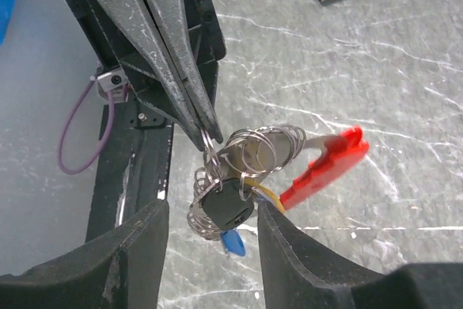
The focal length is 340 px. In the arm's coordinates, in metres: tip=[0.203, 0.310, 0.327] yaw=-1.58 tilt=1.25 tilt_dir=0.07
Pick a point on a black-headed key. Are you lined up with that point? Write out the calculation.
Black-headed key: pixel (225, 205)
Going straight down, the gripper lands at: (211, 207)
Offset right in the picture ~ 0.006 m
Offset up in the picture ~ 0.000 m
Picture right, in the arm's axes = (cos(yaw), sin(yaw)) = (cos(-1.58), sin(-1.58)) = (-0.009, -1.000)
Picture up, in the arm's axes = (-sin(yaw), cos(yaw)) = (1.000, -0.009)
Move = offset right * picture right + offset up * picture up = 0.006 * (-0.009, -1.000) + 0.000 * (1.000, -0.009) = (0.000, -0.006) m
Goal = tip + move = (0.203, 0.310) + (0.000, -0.006) = (0.203, 0.304) m
Length of the move = sqrt(0.000**2 + (-0.006)**2) = 0.006 m
Lined up (within 0.02 m)? 0.006 < 0.02, so yes
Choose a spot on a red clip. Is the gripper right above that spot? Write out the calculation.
Red clip: pixel (321, 165)
Going straight down, the gripper lands at: (211, 207)
Offset right in the picture ~ 0.051 m
Offset up in the picture ~ 0.029 m
Picture right, in the arm's axes = (cos(yaw), sin(yaw)) = (cos(-1.58), sin(-1.58)) = (-0.009, -1.000)
Picture up, in the arm's axes = (-sin(yaw), cos(yaw)) = (1.000, -0.009)
Move = offset right * picture right + offset up * picture up = 0.051 * (-0.009, -1.000) + 0.029 * (1.000, -0.009) = (0.029, -0.051) m
Goal = tip + move = (0.203, 0.310) + (0.029, -0.051) = (0.232, 0.259) m
Length of the move = sqrt(0.029**2 + (-0.051)**2) = 0.059 m
Lined up (within 0.02 m)? 0.059 >= 0.02, so no
